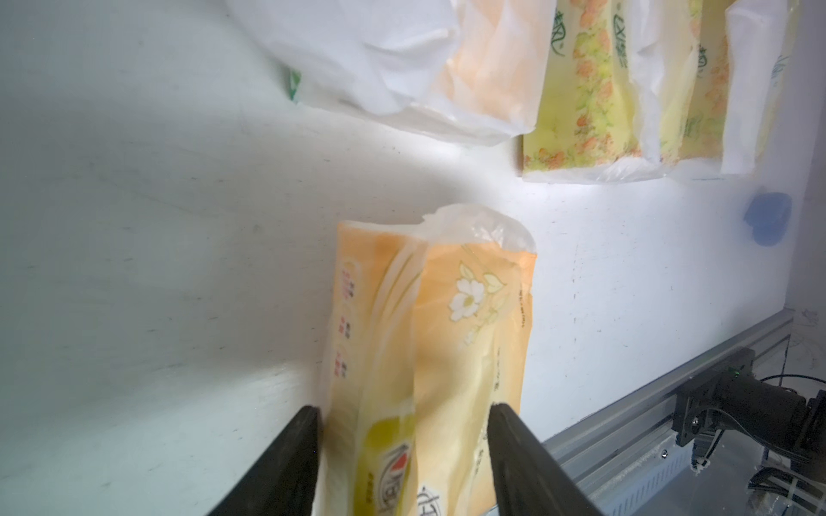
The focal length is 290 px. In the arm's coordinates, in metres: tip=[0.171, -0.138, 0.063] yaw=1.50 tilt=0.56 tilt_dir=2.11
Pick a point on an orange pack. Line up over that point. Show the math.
Orange pack: at (447, 312)
Going straight down, the gripper lands at: (408, 418)
Gap right in the picture: about 0.013 m
Gap up in the picture: about 0.033 m
Picture right, in the arm's axes = (cos(yaw), sin(yaw)) = (cos(1.50), sin(1.50)) = (0.071, 0.997)
Picture up, in the arm's axes = (-sin(yaw), cos(yaw)) = (-0.997, 0.071)
Move = gap right * picture right + gap up * picture up = 0.013 * (0.071, 0.997) + 0.033 * (-0.997, 0.071) = (-0.032, 0.015) m
Goal = tip + move = (0.171, -0.138) + (-0.032, 0.015) = (0.139, -0.123) m
Distance to move = sqrt((-0.032)^2 + 0.015^2) = 0.035 m
Lined up before moving (within 0.02 m)? 0.035 >= 0.02, so no
